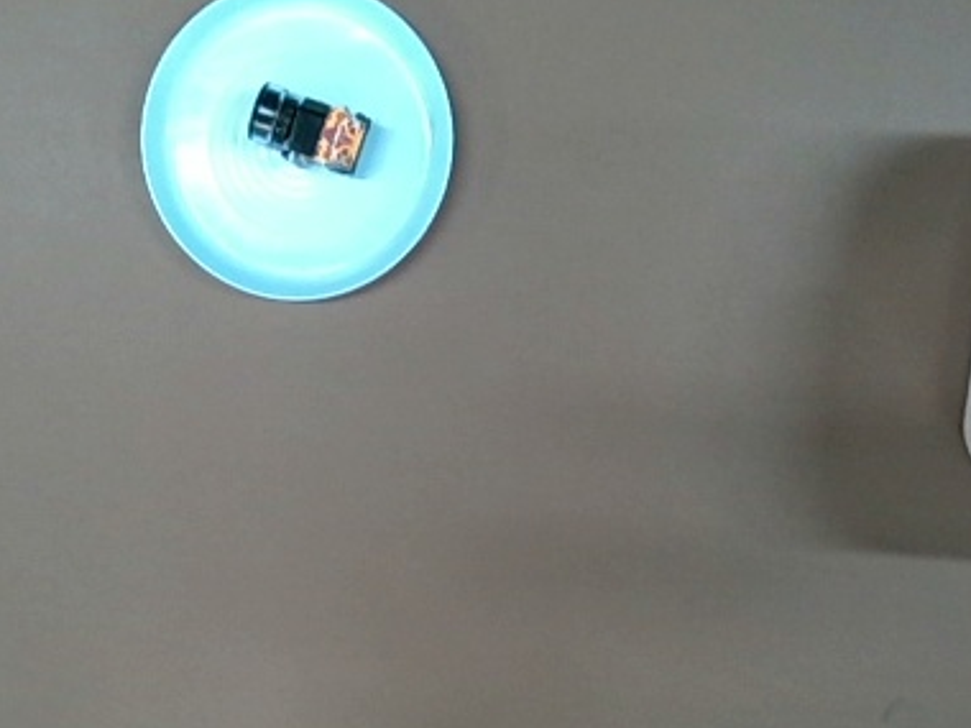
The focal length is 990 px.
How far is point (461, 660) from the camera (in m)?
0.653
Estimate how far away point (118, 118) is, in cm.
60.3
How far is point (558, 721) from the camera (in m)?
0.658
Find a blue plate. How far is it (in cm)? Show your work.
Pixel: (277, 228)
Edges: (185, 26), (409, 250)
Size in pixels = sqrt((409 - 185)^2 + (250 - 26)^2) = 317 px
Physical size: about 18.5 cm
Distance from the camera = focal length * physical size / size in pixels = 990 * 18.5 / 317 = 57.8 cm
